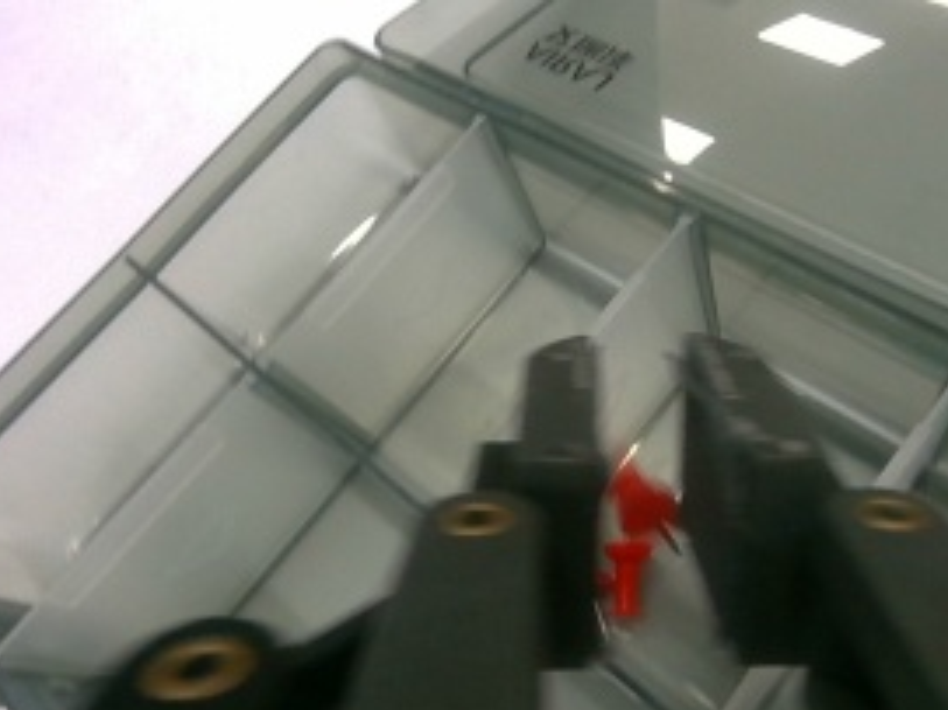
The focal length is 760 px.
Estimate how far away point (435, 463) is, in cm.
16.4
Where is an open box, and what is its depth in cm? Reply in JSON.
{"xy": [194, 375], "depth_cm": 17.9}
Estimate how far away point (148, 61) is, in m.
0.251
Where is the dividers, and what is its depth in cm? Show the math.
Pixel: (456, 278)
Edges: (321, 394), (512, 185)
Size in pixels = sqrt((512 - 321)^2 + (394 - 185)^2) = 283 px
True size ≈ 5.8 cm
Depth = focal length * true size / size in pixels = 760 * 5.8 / 283 = 15.6 cm
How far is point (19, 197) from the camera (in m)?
0.239
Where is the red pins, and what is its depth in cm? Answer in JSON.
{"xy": [631, 533], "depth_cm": 14.3}
